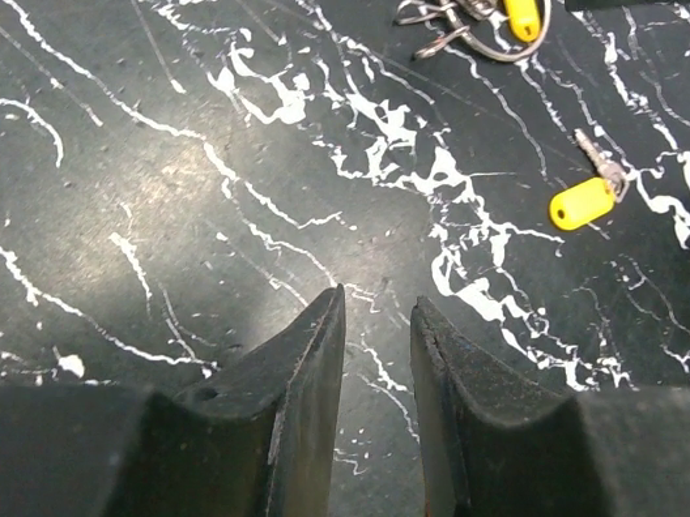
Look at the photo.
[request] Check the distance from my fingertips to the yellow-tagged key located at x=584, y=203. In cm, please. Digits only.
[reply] 19.6
